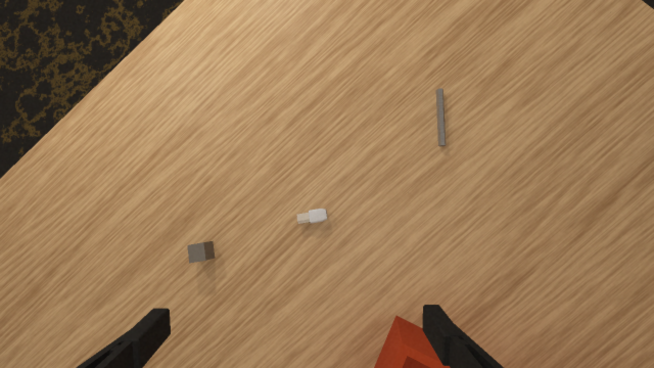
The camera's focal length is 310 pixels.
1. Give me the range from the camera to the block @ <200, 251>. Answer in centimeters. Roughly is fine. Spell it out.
thirty-eight centimetres
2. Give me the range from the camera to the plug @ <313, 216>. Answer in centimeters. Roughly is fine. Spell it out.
thirty-seven centimetres
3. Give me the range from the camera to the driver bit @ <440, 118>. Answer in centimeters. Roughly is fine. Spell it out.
thirty-six centimetres
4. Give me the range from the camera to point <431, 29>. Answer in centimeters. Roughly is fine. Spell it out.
thirty-eight centimetres
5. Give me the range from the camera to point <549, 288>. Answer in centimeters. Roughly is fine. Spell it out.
thirty-four centimetres
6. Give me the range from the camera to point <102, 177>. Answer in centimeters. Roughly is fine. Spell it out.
forty-three centimetres
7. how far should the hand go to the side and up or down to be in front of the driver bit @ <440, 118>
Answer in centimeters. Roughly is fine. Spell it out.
fifteen centimetres to the right / eleven centimetres up
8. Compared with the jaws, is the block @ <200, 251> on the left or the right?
left
